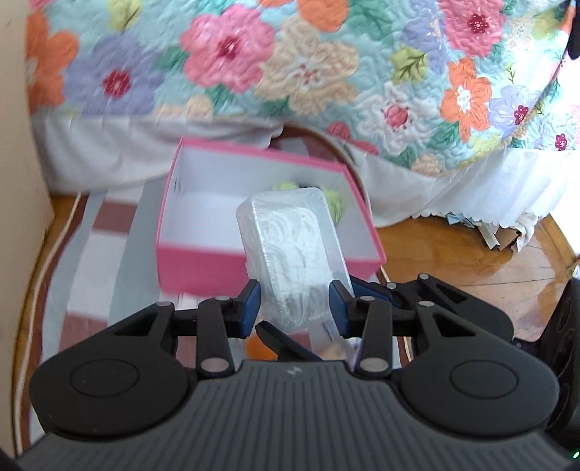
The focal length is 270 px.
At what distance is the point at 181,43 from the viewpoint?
33.3cm

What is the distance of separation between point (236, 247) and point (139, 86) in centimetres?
30.2

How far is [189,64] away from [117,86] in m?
0.123

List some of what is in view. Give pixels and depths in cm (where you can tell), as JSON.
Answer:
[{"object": "wooden floor", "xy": [453, 254], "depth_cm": 62.7}, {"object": "open pink box", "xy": [203, 265], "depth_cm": 27.8}, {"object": "beige wall", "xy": [18, 181]}, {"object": "floral quilt", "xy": [290, 65], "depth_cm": 35.5}]

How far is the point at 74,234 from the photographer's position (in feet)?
1.024

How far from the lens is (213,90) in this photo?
400mm

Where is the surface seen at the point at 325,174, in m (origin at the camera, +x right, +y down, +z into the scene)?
(0.058, -0.086, 0.468)

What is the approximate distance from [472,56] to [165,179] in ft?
2.055

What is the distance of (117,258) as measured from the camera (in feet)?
1.054

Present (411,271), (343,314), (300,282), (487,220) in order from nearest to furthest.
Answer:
(343,314)
(300,282)
(411,271)
(487,220)

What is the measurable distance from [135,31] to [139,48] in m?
0.030

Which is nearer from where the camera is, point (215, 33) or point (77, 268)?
point (77, 268)

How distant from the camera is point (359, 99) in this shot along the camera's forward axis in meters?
0.386

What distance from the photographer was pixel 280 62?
1.156 ft

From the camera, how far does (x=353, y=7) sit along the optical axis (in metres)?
0.273

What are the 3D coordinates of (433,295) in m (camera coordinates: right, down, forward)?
(0.094, 0.048, 0.159)

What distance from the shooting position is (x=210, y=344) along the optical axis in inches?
2.69

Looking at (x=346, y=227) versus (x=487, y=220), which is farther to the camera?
(x=487, y=220)
